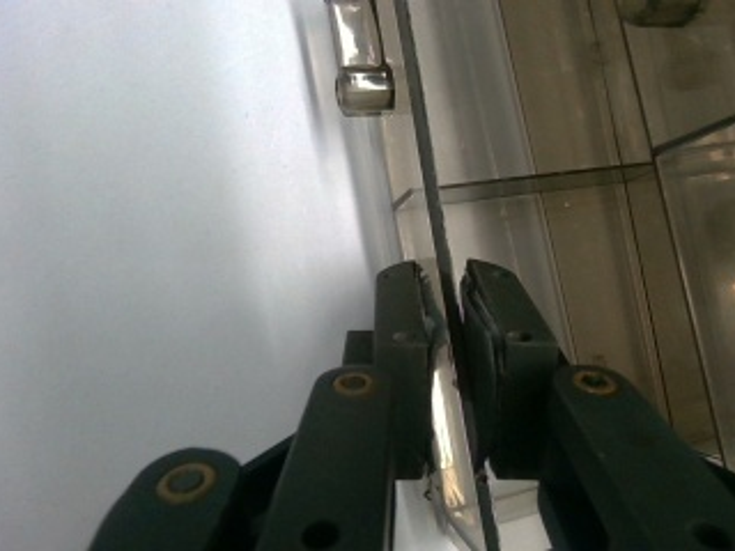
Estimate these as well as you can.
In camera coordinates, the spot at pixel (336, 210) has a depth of 0.108 meters.
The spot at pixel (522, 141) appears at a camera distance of 0.115 meters.
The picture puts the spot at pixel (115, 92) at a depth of 0.112 meters.
